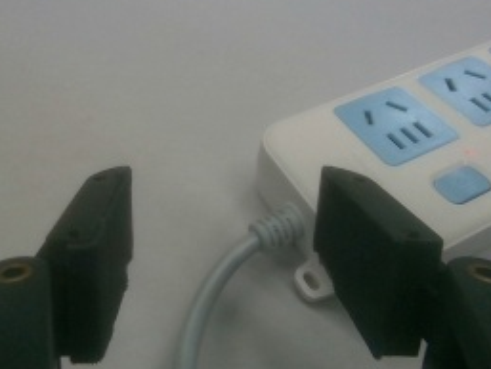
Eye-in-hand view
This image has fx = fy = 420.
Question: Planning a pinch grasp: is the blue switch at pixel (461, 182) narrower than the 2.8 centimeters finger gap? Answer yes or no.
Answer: Yes.

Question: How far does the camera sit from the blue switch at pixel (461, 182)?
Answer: 0.138 meters.

